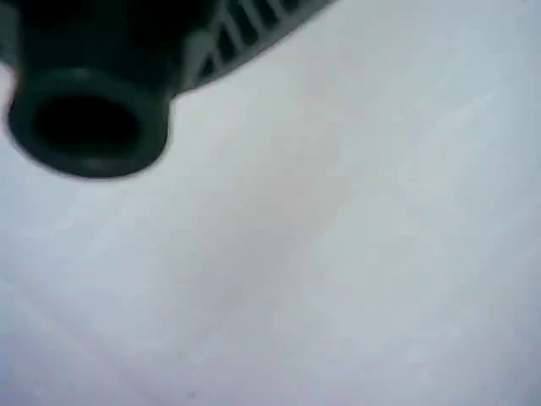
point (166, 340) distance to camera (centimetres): 32.0
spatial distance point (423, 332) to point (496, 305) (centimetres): 7.2
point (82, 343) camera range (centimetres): 31.7
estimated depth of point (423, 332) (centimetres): 32.9
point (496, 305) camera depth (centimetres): 33.8
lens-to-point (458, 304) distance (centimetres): 33.8
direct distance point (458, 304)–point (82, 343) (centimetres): 32.1
